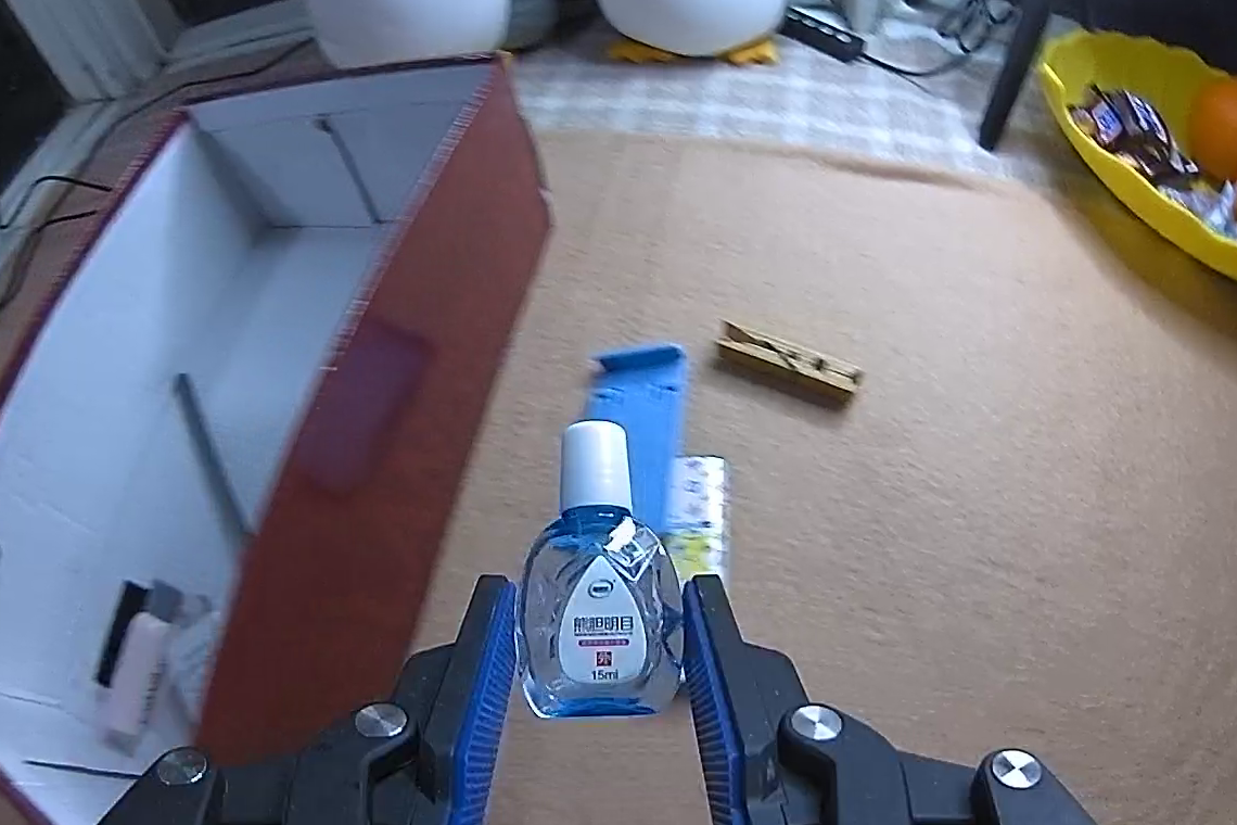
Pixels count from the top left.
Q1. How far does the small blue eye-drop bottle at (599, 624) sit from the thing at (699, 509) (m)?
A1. 0.127 m

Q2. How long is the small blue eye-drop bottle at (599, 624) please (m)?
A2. 0.054 m

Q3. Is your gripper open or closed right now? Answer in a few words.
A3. Closed on an object.

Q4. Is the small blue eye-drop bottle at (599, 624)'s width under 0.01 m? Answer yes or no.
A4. No

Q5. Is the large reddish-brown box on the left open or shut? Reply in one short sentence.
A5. The box is open at the top.

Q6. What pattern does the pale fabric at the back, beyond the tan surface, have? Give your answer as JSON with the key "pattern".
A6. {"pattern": "checked"}

